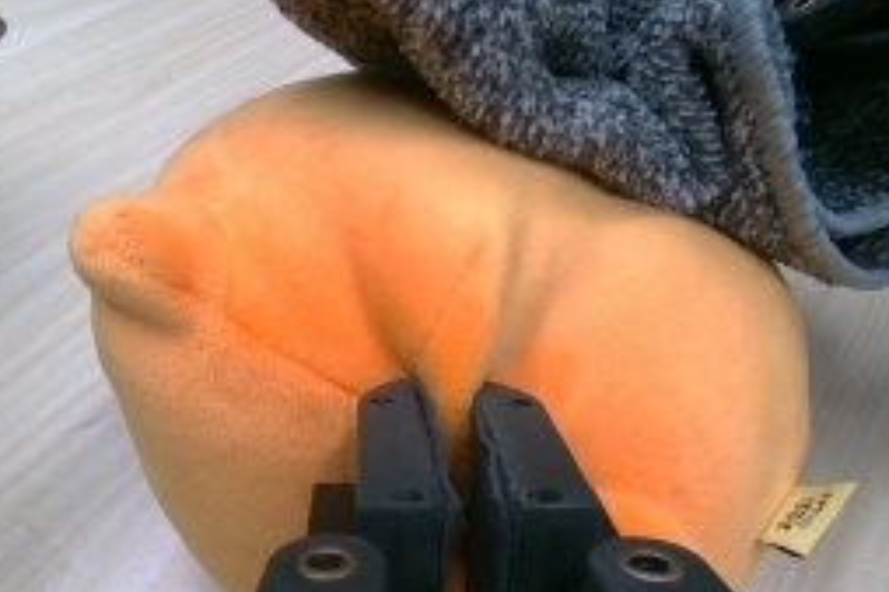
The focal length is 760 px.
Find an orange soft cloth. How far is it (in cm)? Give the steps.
Pixel: (348, 250)
Opposite edges: (98, 342), (798, 322)
Apparent size = sqrt((798 - 98)^2 + (342 - 322)^2) = 700 px
Actual size: about 12.1 cm
Distance from the camera = focal length * actual size / apparent size = 760 * 12.1 / 700 = 13.1 cm
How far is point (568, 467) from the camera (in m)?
0.085
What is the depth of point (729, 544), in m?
0.111
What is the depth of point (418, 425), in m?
0.095
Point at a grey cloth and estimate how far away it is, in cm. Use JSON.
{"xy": [624, 85], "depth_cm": 13.0}
